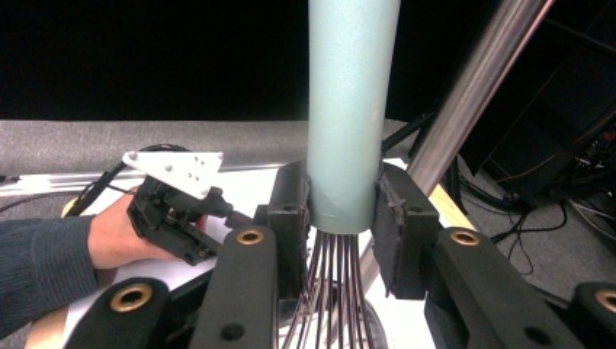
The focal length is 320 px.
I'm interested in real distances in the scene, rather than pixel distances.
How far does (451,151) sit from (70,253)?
34.1 centimetres

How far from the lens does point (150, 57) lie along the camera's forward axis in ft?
3.62

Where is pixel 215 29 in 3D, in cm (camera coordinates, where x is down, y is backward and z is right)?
(-49.7, -108.7, -31.6)

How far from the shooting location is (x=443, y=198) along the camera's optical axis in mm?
558

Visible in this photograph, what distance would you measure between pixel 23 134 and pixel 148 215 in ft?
4.95

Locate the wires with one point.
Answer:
(327,298)

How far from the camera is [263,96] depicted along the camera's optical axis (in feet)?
4.43

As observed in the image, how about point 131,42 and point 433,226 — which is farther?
point 131,42

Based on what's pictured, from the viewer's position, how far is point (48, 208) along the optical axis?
110.7 centimetres

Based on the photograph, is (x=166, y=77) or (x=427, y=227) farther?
(x=166, y=77)

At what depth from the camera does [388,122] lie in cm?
170.9

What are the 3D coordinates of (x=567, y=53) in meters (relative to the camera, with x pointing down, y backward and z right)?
(-0.369, -0.958, 0.794)

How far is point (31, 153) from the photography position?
127.3 centimetres

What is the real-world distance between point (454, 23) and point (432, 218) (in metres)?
1.52

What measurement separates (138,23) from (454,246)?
1.21m

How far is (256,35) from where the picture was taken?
113.9 centimetres

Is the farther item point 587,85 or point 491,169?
point 491,169

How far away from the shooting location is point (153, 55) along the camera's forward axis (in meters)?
1.10
